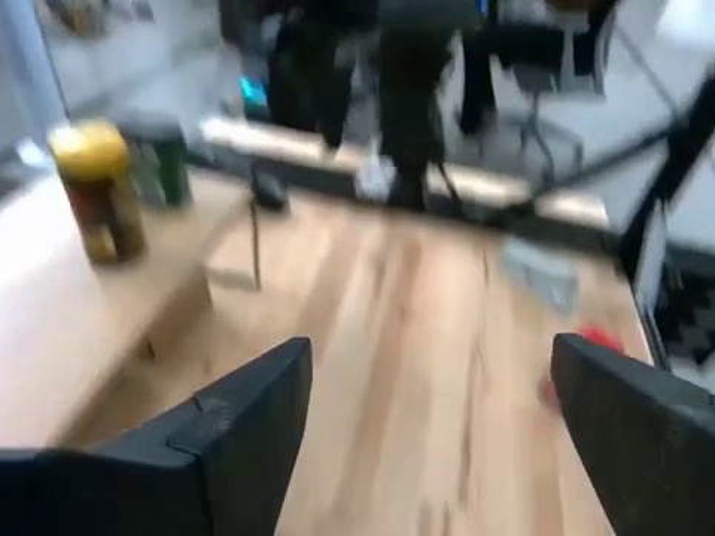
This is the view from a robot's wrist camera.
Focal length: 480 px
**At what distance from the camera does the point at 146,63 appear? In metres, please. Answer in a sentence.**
The point at 146,63 is at a depth of 3.258 m.

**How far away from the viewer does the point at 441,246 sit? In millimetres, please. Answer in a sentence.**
The depth of the point at 441,246 is 735 mm.

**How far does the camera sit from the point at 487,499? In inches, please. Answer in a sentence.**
The point at 487,499 appears at a camera distance of 17.4 in.

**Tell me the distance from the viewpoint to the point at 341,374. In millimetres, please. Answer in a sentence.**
The camera is separated from the point at 341,374 by 534 mm.

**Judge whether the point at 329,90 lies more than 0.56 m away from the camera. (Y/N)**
N

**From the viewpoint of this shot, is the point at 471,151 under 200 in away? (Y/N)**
Y

